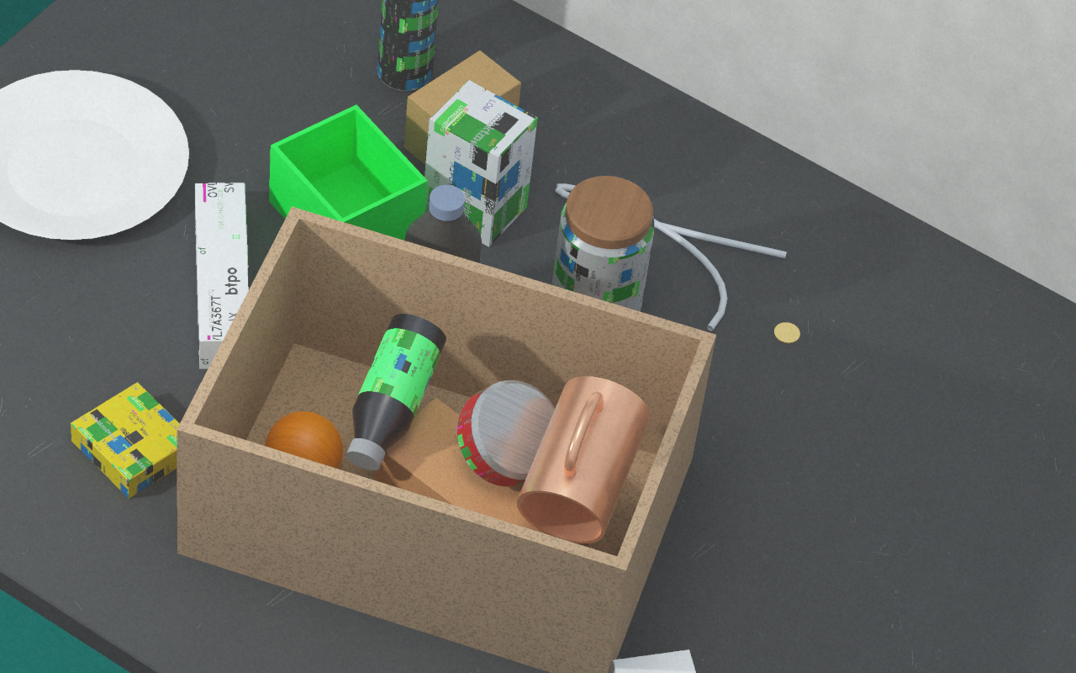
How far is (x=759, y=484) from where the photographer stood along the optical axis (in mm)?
2837

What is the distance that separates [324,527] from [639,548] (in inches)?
10.16

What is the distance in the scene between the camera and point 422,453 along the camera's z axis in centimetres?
272.4

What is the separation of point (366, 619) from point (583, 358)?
29.2 centimetres

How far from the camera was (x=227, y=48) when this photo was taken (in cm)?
312.2

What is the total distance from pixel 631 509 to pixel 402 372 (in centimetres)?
24.7

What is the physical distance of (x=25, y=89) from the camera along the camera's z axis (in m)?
3.038

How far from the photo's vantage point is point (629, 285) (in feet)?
9.449

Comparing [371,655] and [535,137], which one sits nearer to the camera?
[371,655]

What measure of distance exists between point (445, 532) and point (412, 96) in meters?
0.559

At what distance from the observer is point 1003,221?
299.0cm

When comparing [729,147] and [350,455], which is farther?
[729,147]

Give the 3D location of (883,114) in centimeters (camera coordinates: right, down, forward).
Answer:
(31.9, -20.5, 299.3)

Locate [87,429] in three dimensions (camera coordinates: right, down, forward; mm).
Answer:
(-386, 80, 2781)

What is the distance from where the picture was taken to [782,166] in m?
3.083

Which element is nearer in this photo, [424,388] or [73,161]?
[424,388]

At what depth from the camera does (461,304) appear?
2.779 m
